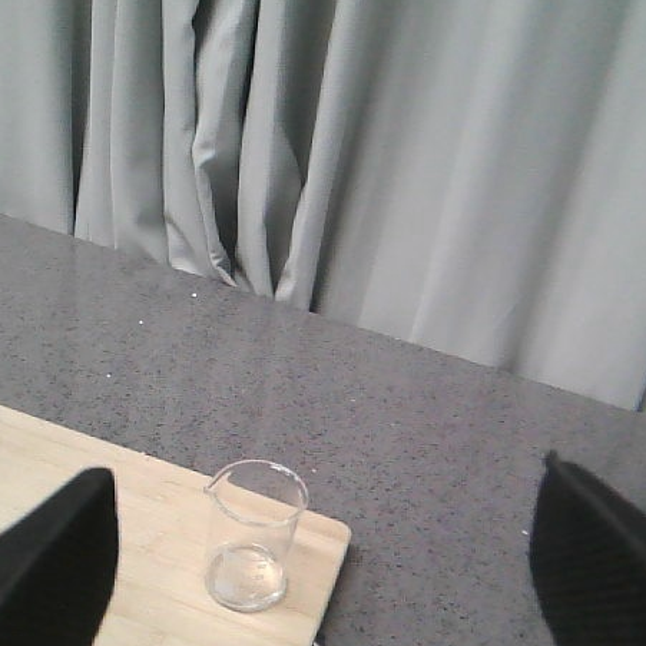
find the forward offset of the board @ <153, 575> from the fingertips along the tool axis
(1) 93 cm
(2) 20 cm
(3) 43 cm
2
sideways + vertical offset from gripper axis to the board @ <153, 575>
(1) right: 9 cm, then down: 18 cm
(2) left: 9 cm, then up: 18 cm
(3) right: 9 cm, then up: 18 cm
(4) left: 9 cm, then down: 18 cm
4
